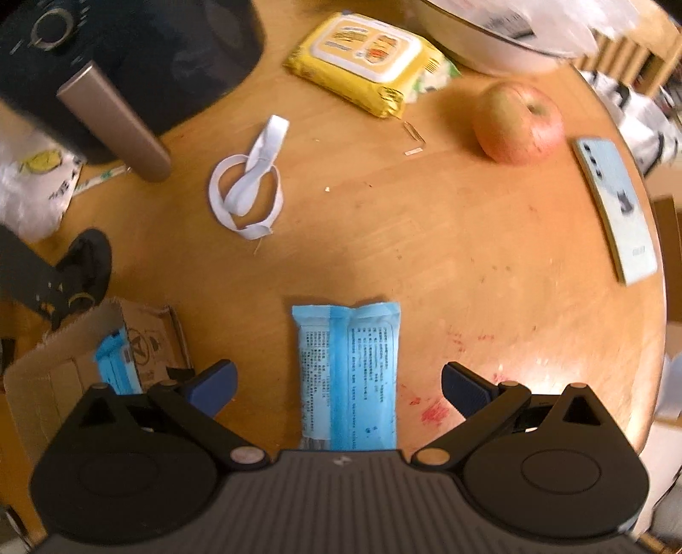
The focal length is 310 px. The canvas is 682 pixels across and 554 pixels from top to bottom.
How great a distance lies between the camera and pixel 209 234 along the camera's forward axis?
0.794ft

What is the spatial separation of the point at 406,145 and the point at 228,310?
0.197 metres

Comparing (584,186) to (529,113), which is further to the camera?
(584,186)

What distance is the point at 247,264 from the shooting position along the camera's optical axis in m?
0.237

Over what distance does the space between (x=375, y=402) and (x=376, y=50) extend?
269 millimetres

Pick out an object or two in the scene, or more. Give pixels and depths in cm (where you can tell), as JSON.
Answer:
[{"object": "pale blue phone", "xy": [616, 209]}, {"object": "open box", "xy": [85, 354], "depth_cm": 22.8}, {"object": "boxed packet", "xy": [117, 367], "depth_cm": 20.9}, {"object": "apple", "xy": [518, 124], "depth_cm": 17.4}]

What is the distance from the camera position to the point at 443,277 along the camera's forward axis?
22.6 centimetres

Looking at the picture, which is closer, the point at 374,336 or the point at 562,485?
the point at 562,485

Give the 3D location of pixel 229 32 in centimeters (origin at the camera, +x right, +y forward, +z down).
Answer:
(-9.2, 19.1, -21.3)

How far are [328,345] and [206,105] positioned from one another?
0.244m

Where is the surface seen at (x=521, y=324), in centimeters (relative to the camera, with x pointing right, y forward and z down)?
(14.5, 21.7, 3.2)

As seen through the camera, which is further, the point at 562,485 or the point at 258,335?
the point at 258,335

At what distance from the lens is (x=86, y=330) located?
18.3 cm

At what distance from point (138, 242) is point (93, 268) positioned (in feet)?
0.201

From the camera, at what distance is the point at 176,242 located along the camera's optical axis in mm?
243

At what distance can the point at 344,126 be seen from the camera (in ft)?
0.810

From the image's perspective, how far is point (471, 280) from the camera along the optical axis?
0.225m

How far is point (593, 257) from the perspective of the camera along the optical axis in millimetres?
215
